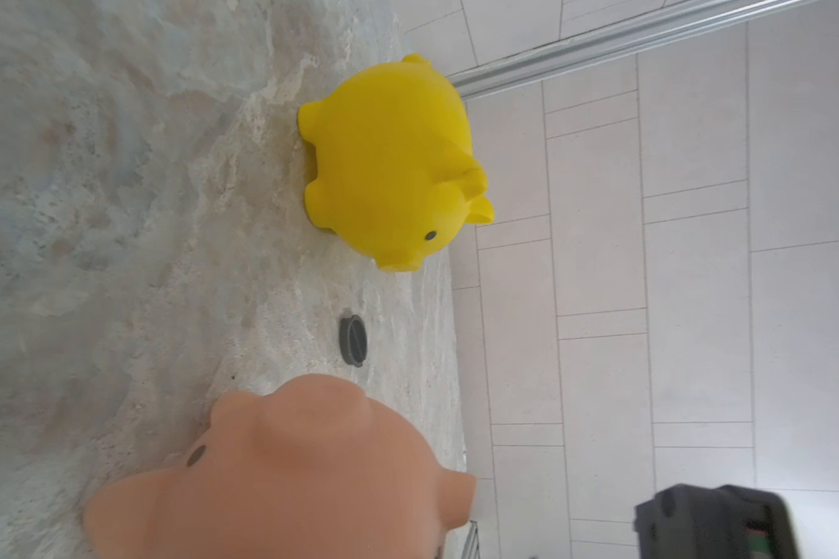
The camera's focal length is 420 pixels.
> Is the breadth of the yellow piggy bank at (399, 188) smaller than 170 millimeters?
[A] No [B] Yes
B
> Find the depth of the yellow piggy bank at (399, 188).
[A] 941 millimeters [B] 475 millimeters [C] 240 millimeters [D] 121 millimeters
C
